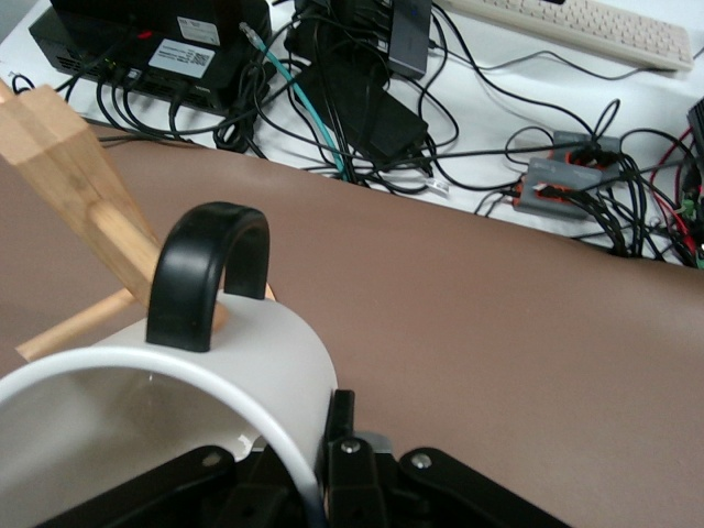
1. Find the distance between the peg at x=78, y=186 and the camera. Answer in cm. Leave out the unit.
14.2
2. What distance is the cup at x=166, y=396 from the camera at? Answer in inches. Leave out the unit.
6.6
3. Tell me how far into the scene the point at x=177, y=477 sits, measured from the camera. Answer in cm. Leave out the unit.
10.3
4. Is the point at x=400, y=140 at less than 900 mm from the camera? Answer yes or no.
yes
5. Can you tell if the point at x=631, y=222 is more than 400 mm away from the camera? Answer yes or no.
yes
